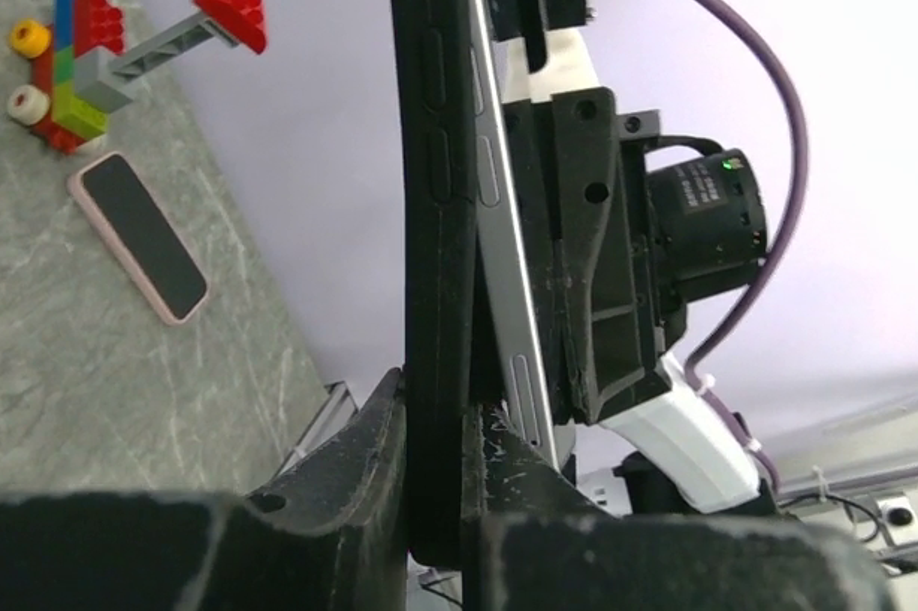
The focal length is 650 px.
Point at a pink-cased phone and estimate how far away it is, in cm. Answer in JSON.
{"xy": [78, 188], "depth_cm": 50.7}
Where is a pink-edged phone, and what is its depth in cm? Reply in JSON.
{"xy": [126, 215], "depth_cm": 54.5}
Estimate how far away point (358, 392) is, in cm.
86.6
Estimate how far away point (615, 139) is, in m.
0.215
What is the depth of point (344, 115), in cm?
72.4
